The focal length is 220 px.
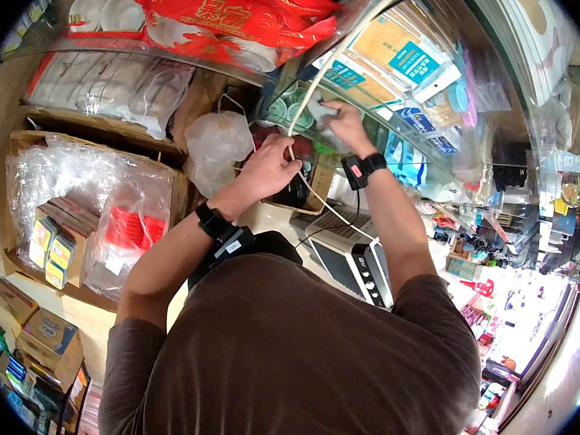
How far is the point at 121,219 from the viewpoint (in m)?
0.426

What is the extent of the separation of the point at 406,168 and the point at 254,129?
23.96 inches

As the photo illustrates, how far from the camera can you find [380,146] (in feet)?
2.022

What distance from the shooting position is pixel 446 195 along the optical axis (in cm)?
58.5

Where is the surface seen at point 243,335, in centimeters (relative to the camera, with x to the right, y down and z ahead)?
(-6.4, 16.0, 26.8)

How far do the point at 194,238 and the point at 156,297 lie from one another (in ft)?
0.351

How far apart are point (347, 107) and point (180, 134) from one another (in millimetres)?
386

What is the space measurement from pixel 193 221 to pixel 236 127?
335 millimetres

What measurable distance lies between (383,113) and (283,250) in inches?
25.00

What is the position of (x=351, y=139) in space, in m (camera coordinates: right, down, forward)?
(0.132, -0.167, 0.444)

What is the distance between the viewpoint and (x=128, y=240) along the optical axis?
16.61 inches

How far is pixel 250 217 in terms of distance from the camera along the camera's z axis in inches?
62.47

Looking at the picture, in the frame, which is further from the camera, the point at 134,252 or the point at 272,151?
the point at 134,252

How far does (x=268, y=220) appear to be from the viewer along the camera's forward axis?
5.171 feet

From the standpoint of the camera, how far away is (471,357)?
153mm

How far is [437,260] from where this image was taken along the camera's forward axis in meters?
1.389

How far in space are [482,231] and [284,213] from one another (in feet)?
4.419

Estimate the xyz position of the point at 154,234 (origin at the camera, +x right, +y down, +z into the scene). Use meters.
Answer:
(-0.329, 0.041, 0.467)

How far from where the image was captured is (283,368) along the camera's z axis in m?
0.220
